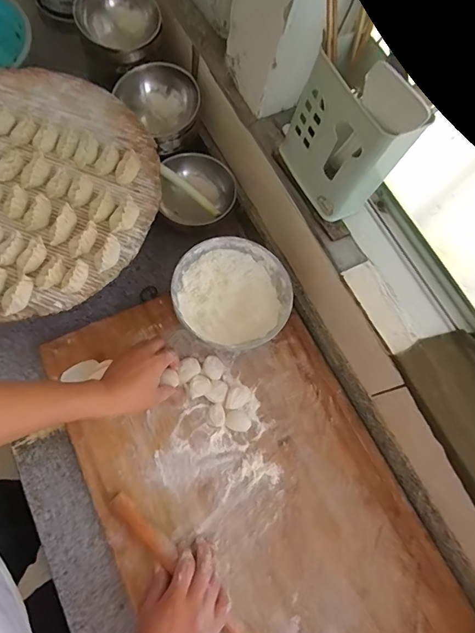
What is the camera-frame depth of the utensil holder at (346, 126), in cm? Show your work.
Edges: (395, 68), (298, 185)
True size across the line of sight ≈ 18.1 cm
Size in pixels = √((395 − 298)² + (185 − 68)²) = 152 px
Focal length ≈ 410 px
Distance = focal length × true size / size in pixels = 410 × 18.1 / 152 = 48.8 cm
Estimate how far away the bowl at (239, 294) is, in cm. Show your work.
Edges: (170, 293), (293, 293)
True size across the line of sight ≈ 18.5 cm
Size in pixels = 293 − 170 = 123 px
Distance = focal length × true size / size in pixels = 410 × 18.5 / 123 = 61.7 cm
